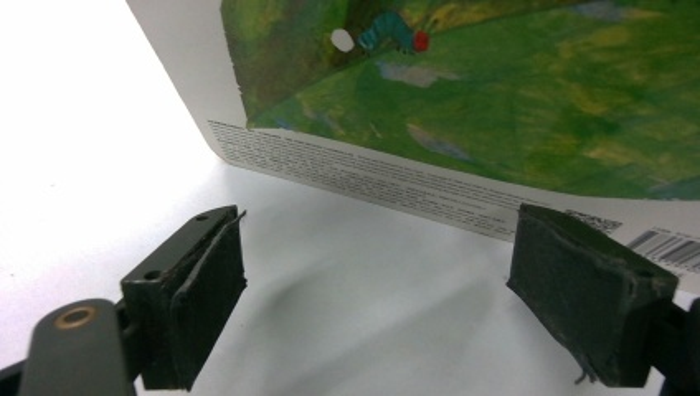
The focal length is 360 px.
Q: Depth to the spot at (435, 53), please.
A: 76 mm
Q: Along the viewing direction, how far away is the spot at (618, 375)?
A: 65 mm
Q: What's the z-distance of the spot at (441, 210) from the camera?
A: 122 mm
